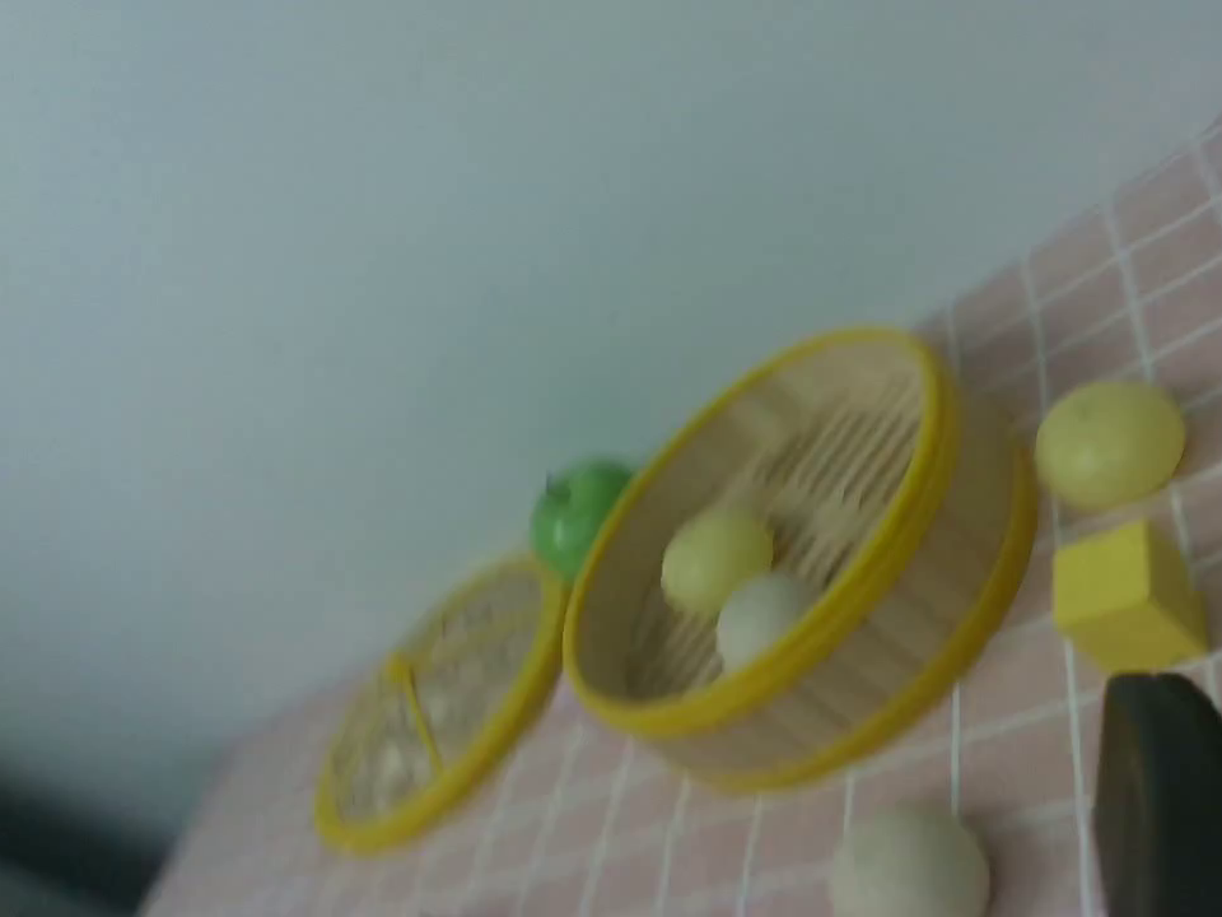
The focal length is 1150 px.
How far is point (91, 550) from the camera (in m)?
0.806
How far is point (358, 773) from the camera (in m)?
0.744
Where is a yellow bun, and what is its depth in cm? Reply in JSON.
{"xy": [1109, 445], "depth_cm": 41.5}
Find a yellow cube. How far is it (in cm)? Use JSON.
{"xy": [1128, 596], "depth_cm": 35.4}
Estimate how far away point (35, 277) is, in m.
0.647
